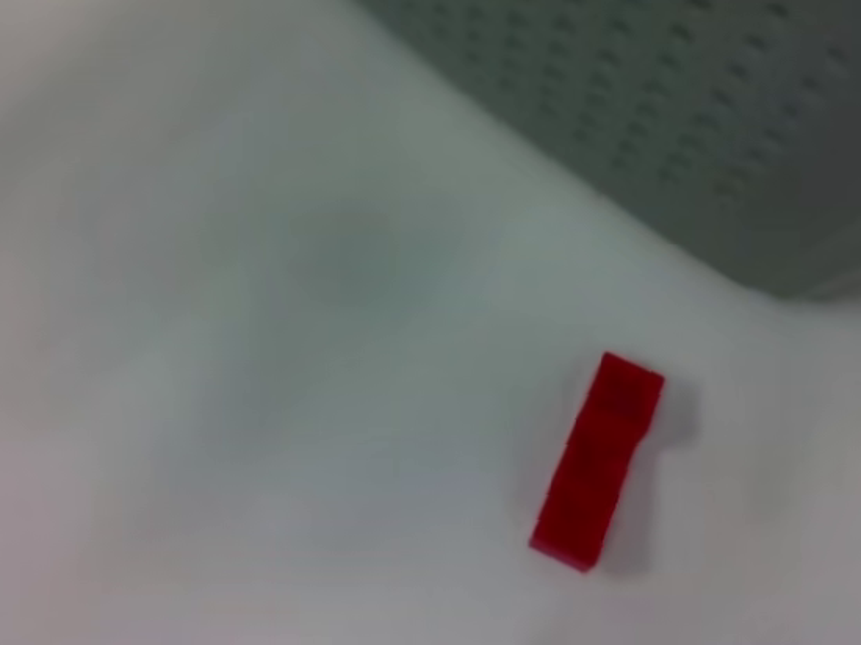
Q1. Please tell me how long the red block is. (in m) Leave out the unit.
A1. 0.050

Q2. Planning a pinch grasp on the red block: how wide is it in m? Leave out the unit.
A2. 0.015

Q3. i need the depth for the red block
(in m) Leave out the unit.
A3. 0.233

